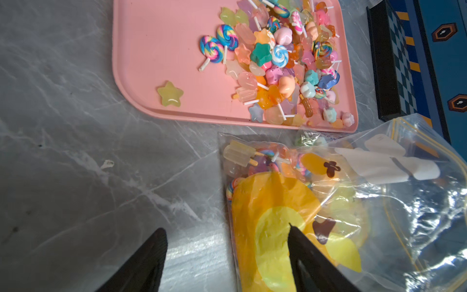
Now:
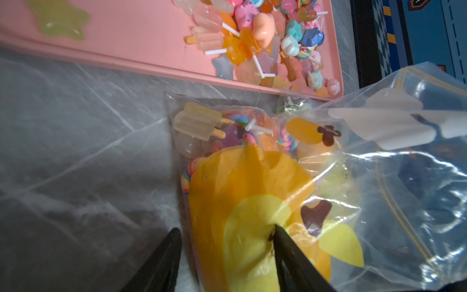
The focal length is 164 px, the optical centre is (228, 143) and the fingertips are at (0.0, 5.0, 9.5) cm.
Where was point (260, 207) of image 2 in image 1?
[281, 215]
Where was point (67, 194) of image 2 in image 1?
[167, 195]
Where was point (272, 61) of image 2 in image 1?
[292, 106]
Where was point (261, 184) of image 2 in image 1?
[282, 199]
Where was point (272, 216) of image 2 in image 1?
[289, 220]
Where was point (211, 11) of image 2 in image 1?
[250, 77]
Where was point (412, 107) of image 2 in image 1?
[397, 153]
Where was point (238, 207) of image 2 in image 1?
[266, 213]
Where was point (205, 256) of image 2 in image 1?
[241, 244]
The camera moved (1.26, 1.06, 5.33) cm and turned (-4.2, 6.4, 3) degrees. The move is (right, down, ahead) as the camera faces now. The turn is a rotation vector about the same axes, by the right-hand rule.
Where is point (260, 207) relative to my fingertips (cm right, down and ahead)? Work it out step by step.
Match in image 1: (281, 215)
Lens distortion: small, but non-square pixels can throw off triangulation
Depth by eye: about 8.9 cm
Right of the camera: about 1.7 cm
Down from the camera: about 3.3 cm
From the fingertips = (right, down, depth) - fingertips = (1.7, 3.3, 8.9) - (0.0, 5.0, 9.5) = (1.7, -1.7, -0.6) cm
Between the fingers? no
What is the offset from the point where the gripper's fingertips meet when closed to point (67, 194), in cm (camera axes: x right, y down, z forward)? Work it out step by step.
Match in image 1: (167, 195)
Lens distortion: small
With the camera's turn undone = (167, 195) rotated by (4.2, -6.4, -3) degrees = (149, 188)
Disparity in x = 149 - 67 = 82 px
Pixels from centre = 149 - 228 = -79 px
Depth = (focal length * move right - pixels from centre * move ahead) / disparity = (164 * 1.26 - (-79) * 5.33) / 82 = (206.64 - (-421.07)) / 82 = 627.71 / 82 = 7.7 cm
Right of the camera: about -7.5 cm
Down from the camera: about 2.2 cm
From the fingertips = (right, down, depth) - fingertips = (-7.5, 2.2, 7.7) - (0.0, 5.0, 9.5) = (-7.5, -2.8, -1.8) cm
Between the fingers? no
